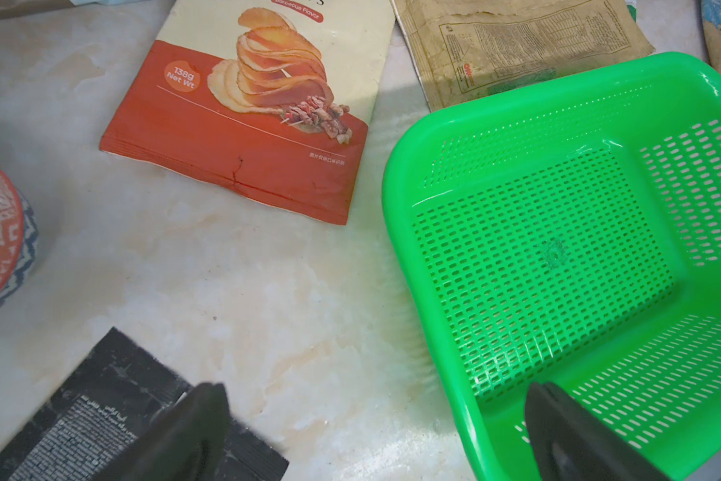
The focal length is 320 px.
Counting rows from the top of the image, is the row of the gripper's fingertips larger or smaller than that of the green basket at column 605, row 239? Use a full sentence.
The row number is larger for the gripper's fingertips.
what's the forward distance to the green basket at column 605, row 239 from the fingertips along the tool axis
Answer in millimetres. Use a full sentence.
Moving straight along its axis, the tool tip reaches the level of the green basket at column 605, row 239 after 229 mm.
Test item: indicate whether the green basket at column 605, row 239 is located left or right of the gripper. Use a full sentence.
Relative to the end effector, the green basket at column 605, row 239 falls on the right.
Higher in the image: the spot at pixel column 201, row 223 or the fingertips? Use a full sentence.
In the image, the spot at pixel column 201, row 223 appears higher than the fingertips.
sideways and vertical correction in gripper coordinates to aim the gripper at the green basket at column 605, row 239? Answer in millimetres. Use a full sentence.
Move the gripper 254 mm to the right and 96 mm down.
